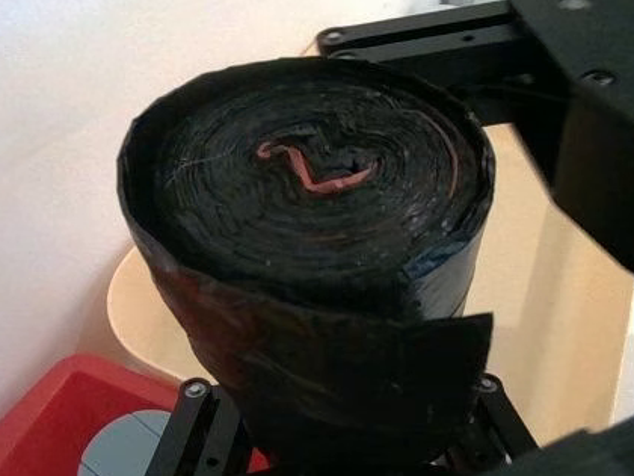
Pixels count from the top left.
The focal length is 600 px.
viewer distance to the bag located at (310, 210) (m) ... 0.08
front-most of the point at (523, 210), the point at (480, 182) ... point at (480, 182)
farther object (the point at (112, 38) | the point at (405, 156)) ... point at (112, 38)
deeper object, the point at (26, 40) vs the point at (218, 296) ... point at (26, 40)
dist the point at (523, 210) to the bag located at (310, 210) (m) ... 0.40
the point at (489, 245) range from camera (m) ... 0.42
